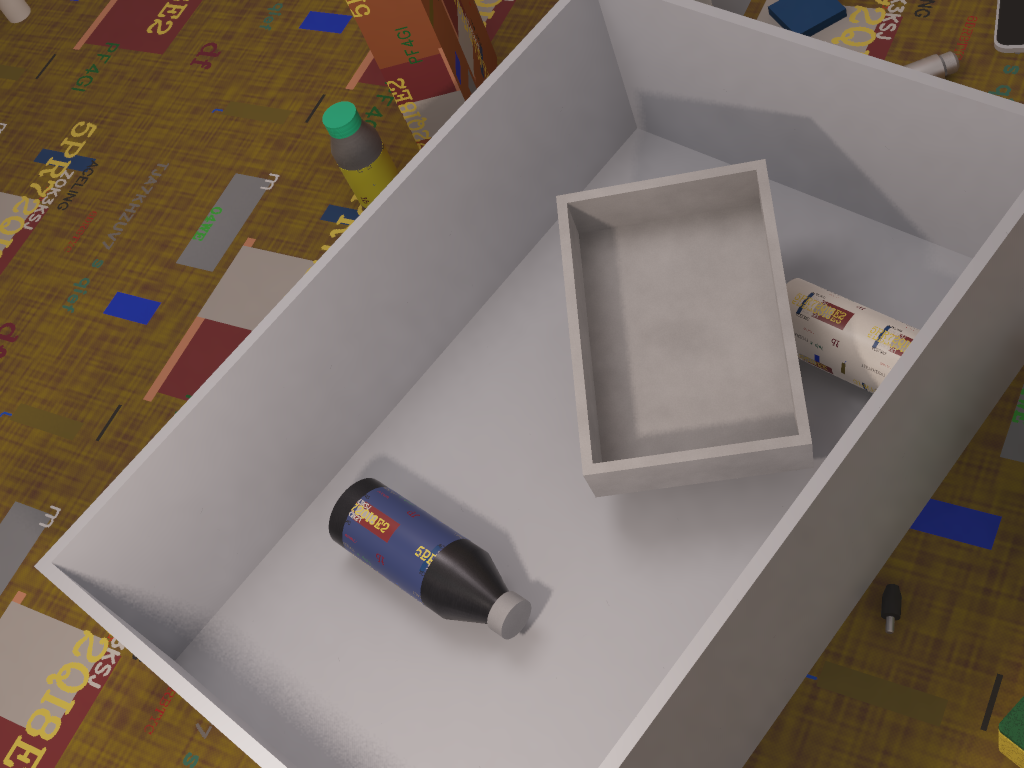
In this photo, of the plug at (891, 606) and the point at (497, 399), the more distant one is the point at (497, 399).
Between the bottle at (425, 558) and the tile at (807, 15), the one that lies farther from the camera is the tile.
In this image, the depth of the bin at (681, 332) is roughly 976 millimetres.
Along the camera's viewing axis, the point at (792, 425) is 933 millimetres out.
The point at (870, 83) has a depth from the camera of 926 millimetres.
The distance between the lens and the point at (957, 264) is 1006 millimetres.
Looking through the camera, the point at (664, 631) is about 913 millimetres away.
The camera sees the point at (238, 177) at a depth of 1296 millimetres.
